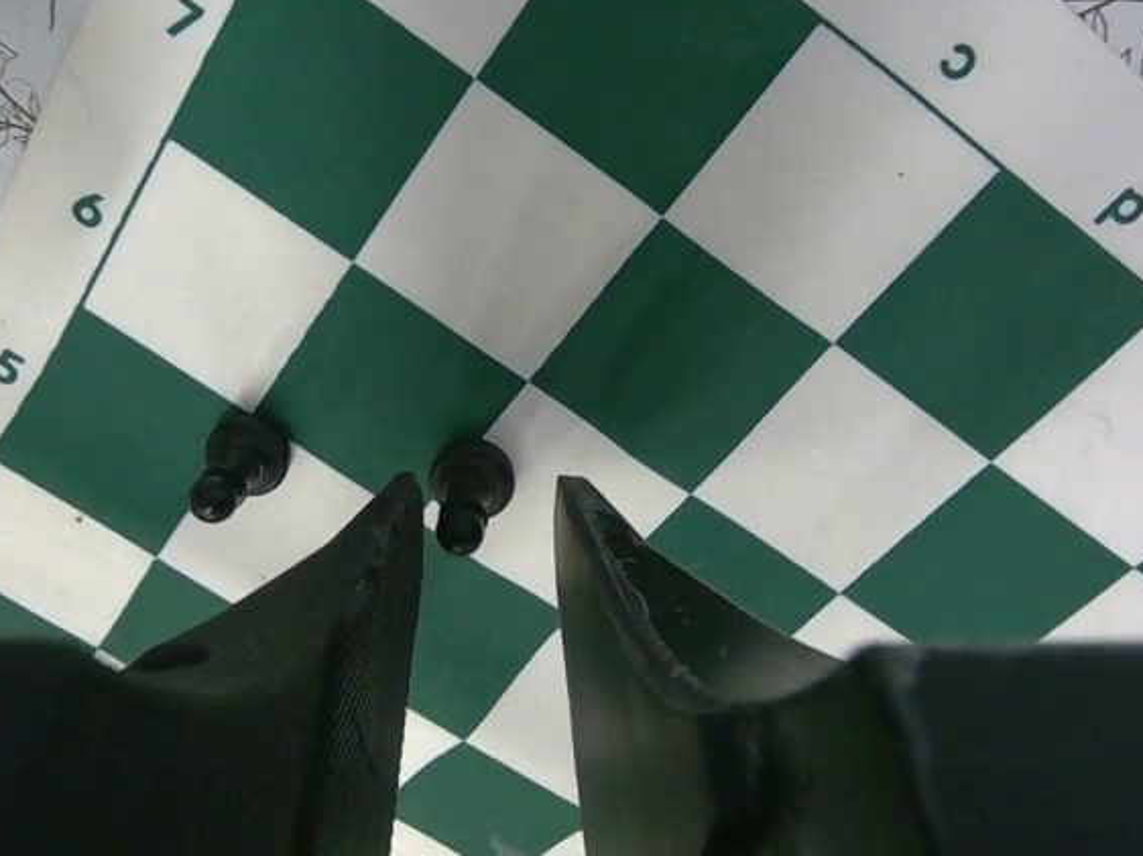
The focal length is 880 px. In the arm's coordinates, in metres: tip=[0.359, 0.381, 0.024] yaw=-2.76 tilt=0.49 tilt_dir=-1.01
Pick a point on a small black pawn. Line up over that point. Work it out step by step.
Small black pawn: at (470, 478)
Going straight down, the gripper lands at: (494, 462)
Error right in the image ≈ -0.004 m
Error up in the image ≈ -0.003 m
Image right, in the arm's axes = (cos(yaw), sin(yaw)) = (cos(-2.76), sin(-2.76)) = (-0.928, -0.372)
Image up, in the arm's axes = (-sin(yaw), cos(yaw)) = (0.372, -0.928)
Move = error right × image right + error up × image up = -0.004 × (-0.928, -0.372) + (-0.003) × (0.372, -0.928) = (0.003, 0.004) m
Goal = tip + move = (0.359, 0.381) + (0.003, 0.004) = (0.362, 0.385) m
Length of the move = √(0.003² + 0.004²) = 0.005 m
Lined up before moving (within 0.02 m)? 0.005 < 0.02, so yes
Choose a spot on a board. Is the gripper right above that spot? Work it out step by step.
Board: at (645, 175)
Going straight down, the gripper lands at: (494, 462)
Error right in the image ≈ 0.024 m
Error up in the image ≈ 0.050 m
Image right, in the arm's axes = (cos(yaw), sin(yaw)) = (cos(-2.76), sin(-2.76)) = (-0.928, -0.372)
Image up, in the arm's axes = (-sin(yaw), cos(yaw)) = (0.372, -0.928)
Move = error right × image right + error up × image up = 0.024 × (-0.928, -0.372) + 0.050 × (0.372, -0.928) = (-0.004, -0.055) m
Goal = tip + move = (0.359, 0.381) + (-0.004, -0.055) = (0.355, 0.326) m
Length of the move = √((-0.004)² + (-0.055)²) = 0.055 m
Lined up (within 0.02 m)? 0.055 ≥ 0.02, so no
